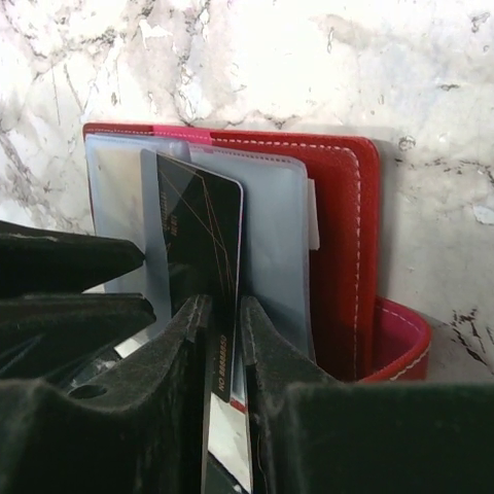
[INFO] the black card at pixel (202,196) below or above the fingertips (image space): above
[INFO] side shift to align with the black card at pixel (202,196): 0.008 m left
